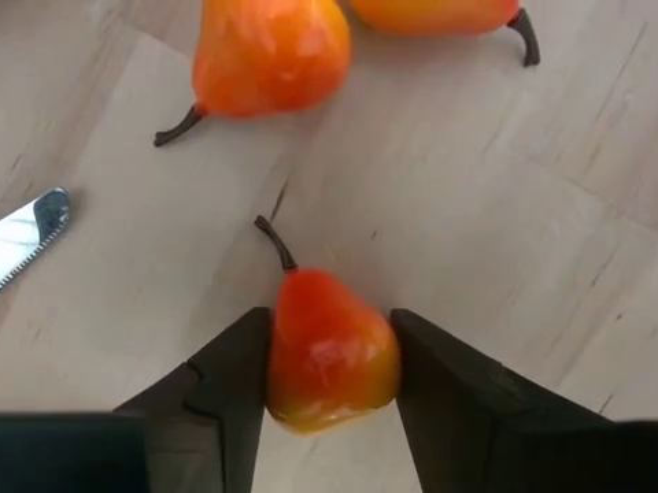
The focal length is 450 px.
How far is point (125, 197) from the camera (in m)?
0.11
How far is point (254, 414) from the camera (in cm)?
7.8
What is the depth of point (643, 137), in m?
0.10
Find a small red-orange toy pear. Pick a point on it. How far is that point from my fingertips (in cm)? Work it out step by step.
Where the fingertips would meet: at (338, 326), depth ≈ 10.9 cm
Small red-orange toy pear: at (333, 354), depth ≈ 8.5 cm
Forward = object depth - fingertip depth = 8.5 - 10.9 = -2.4 cm
Right of the fingertips ≈ -0.3 cm
Down from the fingertips ≈ 0.1 cm
Straight-line distance = sqrt(forward^2 + right^2 + down^2) = sqrt((-2.4)^2 + (-0.3)^2 + 0.1^2) = 2.4 cm
